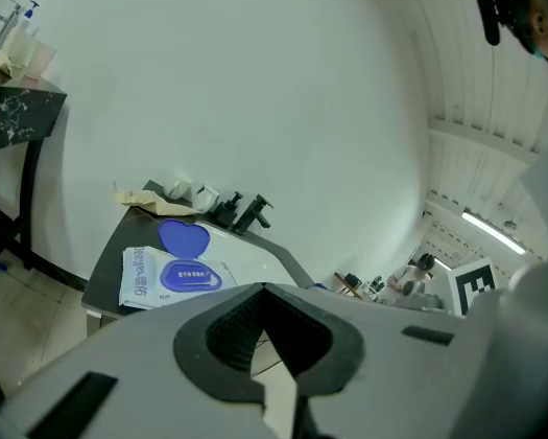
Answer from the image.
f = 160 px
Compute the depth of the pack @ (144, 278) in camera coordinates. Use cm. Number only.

17.2

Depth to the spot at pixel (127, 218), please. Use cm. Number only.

24.9

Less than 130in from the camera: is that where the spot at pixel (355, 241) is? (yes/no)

Yes.

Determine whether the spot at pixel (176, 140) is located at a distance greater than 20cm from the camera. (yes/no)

Yes.

